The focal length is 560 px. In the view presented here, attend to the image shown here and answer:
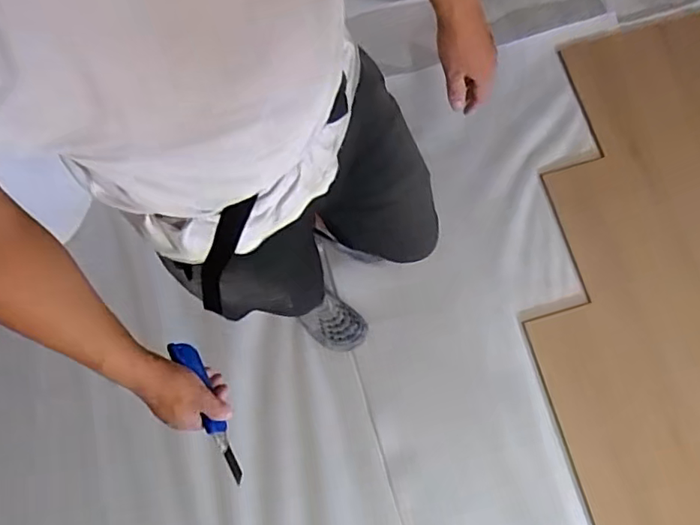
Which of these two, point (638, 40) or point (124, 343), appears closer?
point (124, 343)

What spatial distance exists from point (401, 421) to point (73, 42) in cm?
128.7

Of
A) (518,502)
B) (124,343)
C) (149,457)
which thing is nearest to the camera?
(124,343)

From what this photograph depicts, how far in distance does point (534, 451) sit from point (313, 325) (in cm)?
64.2

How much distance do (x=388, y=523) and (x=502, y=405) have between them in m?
0.406

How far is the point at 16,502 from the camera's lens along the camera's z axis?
139.8cm

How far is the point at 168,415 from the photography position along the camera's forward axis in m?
0.657

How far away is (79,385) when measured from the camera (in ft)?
4.930

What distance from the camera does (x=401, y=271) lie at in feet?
4.945

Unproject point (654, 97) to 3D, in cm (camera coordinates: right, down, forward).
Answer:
(88.9, -48.2, 158.2)

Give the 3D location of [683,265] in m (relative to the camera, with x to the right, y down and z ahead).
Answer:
(0.883, 0.009, 1.433)

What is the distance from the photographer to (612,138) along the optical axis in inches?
61.64

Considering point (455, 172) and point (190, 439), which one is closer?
point (190, 439)

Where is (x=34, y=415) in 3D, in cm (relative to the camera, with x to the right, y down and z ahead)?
(-79.2, 38.5, 146.6)

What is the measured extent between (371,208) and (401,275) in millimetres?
558

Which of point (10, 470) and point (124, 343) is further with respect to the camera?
point (10, 470)

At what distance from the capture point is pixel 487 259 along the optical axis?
150.5cm

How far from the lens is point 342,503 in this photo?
4.586 ft

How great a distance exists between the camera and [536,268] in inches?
59.26

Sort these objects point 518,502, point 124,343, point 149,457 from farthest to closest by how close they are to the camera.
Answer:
point 149,457
point 518,502
point 124,343

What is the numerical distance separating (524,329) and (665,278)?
39.7 centimetres

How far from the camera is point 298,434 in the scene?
4.751 feet

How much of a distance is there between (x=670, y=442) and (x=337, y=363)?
34.15 inches
